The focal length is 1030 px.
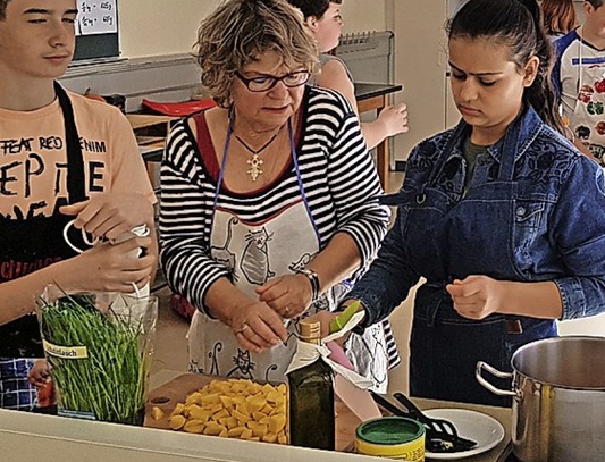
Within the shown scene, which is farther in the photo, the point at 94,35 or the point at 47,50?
the point at 94,35

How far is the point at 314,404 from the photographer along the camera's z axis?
56.7 inches

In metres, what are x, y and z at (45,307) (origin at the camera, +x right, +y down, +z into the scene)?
(-0.35, 0.10, 1.40)

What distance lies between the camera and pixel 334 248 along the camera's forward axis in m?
2.07

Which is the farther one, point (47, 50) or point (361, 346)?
point (361, 346)

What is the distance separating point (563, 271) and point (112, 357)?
0.84 m

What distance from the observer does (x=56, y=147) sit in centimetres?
179

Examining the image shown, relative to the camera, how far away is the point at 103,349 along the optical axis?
1.38m

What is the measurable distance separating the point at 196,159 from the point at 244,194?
0.40 feet

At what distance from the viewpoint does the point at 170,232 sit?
212cm

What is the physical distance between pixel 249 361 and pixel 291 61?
621 millimetres

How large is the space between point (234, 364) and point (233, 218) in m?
0.31

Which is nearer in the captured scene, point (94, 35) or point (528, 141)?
point (528, 141)

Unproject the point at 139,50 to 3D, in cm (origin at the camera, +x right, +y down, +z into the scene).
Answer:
(-92, -101, 574)

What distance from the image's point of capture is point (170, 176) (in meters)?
2.11

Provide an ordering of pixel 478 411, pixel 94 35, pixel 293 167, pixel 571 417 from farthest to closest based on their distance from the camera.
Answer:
pixel 94 35 > pixel 293 167 > pixel 478 411 > pixel 571 417

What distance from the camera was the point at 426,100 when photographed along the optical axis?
864 cm

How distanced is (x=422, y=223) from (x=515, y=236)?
7.1 inches

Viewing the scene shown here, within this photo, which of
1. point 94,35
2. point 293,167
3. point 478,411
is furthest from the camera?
point 94,35

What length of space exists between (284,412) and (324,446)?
11 centimetres

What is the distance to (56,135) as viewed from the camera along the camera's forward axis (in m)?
1.80

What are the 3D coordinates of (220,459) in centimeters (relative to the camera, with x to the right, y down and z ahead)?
(-6, 17, 78)

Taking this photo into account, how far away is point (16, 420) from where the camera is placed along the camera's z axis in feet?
2.79
